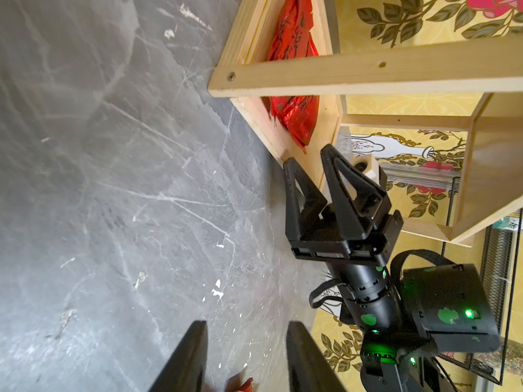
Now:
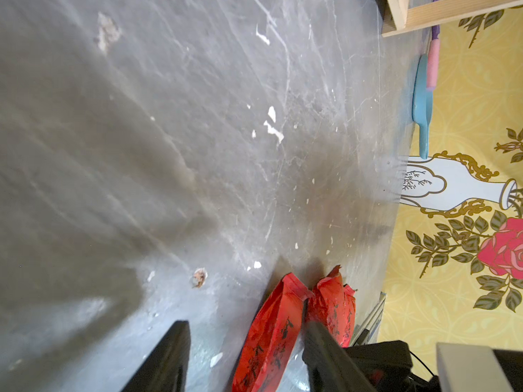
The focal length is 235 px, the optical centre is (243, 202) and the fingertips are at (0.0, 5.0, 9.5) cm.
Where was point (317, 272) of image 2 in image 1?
[234, 383]
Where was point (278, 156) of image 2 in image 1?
[217, 307]
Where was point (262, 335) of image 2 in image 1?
out of view
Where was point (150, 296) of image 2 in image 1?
out of view
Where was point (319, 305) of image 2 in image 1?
out of view
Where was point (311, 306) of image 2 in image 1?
out of view
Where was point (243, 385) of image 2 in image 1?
out of view
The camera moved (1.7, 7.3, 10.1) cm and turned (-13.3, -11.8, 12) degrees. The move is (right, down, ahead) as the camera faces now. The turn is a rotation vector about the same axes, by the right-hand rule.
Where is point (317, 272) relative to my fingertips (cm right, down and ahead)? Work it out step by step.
Same point in image 1: (234, 383)
Lens distortion: small, but non-square pixels can throw off triangulation
Estimated depth ≈ 25.4 cm
Right of the camera ≈ 8.0 cm
Down from the camera ≈ 7.1 cm
Offset = (right, down, depth) - fingertips = (8.0, 7.1, 25.4) - (0.0, 5.0, 9.5) = (8.0, 2.1, 15.9) cm
Between the fingers? no
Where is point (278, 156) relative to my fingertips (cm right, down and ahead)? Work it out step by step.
Same point in image 1: (217, 307)
Lens distortion: small, but non-square pixels can throw off triangulation
Estimated depth ≈ 16.4 cm
Right of the camera ≈ 2.4 cm
Down from the camera ≈ -3.0 cm
Offset = (right, down, depth) - fingertips = (2.4, -3.0, 16.4) - (0.0, 5.0, 9.5) = (2.4, -8.0, 6.9) cm
Between the fingers? no
